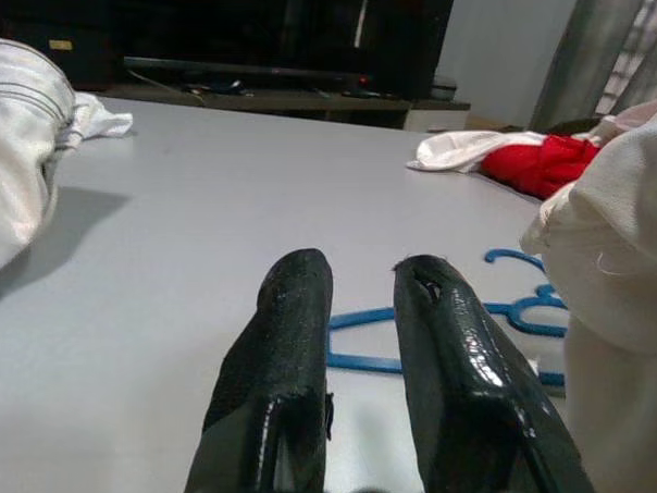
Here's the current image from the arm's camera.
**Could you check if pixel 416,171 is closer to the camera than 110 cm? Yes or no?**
Yes

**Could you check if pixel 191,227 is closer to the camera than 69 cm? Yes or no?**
Yes

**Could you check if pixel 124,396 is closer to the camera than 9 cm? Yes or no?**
No

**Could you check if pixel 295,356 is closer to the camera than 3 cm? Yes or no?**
No

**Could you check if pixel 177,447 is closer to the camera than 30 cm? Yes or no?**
Yes

